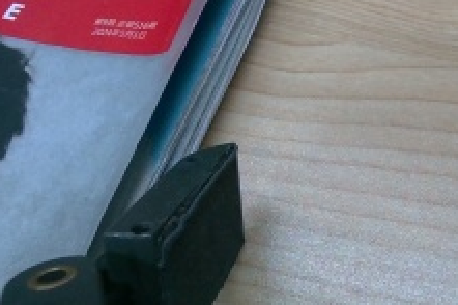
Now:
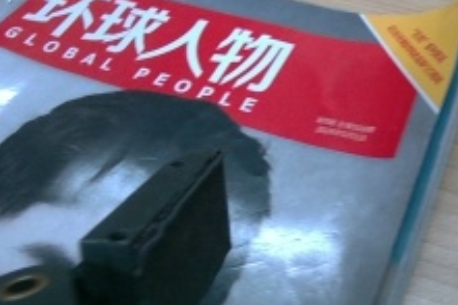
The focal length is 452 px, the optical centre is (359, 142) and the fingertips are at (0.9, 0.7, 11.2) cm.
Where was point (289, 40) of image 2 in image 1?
out of view
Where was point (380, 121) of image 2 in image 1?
[163, 15]
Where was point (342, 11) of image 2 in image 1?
out of view
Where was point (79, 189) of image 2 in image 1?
out of view
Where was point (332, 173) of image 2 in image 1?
[103, 77]
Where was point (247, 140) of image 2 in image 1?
[8, 51]
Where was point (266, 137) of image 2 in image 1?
[30, 47]
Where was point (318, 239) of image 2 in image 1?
[75, 153]
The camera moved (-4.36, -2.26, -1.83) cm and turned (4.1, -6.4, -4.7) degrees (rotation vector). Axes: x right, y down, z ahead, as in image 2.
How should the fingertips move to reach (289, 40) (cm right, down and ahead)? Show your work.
Match in image 1: out of view, so can't triangulate
Estimated depth: about 18.0 cm
Right of the camera = (x - centre x) * depth / focal length = (289 - 359) * 18.0 / 452 = -2.8 cm
Down from the camera = (y - centre y) * depth / focal length = (40 - 142) * 18.0 / 452 = -4.1 cm
From the fingertips = (right, down, depth) - fingertips = (-2.8, -4.1, 18.0) - (0.9, 0.7, 11.2) = (-3.7, -4.8, 6.8) cm
Between the fingers? no
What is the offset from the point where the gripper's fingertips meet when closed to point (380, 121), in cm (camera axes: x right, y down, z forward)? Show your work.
Match in image 1: (163, 15)
Lens distortion: small
With the camera's turn undone = (163, 15) rotated by (-4.1, 6.4, 4.7) degrees = (232, 41)
Shift in x = 232 - 380 = -148 px
Pixels from centre = 232 - 359 = -127 px
Depth = (focal length * move right - pixels from centre * move ahead) / shift = (452 * (-4.36) - (-127) * (-1.83)) / (-148) = (-1970.72 - 232.41) / (-148) = -2203.13 / (-148) = 14.9 cm
Right of the camera = (x - centre x) * depth / focal length = (380 - 359) * 14.9 / 452 = 0.7 cm
Down from the camera = (y - centre y) * depth / focal length = (121 - 142) * 14.9 / 452 = -0.7 cm
From the fingertips = (right, down, depth) - fingertips = (0.7, -0.7, 14.9) - (0.9, 0.7, 11.2) = (-0.2, -1.4, 3.7) cm
Between the fingers? no
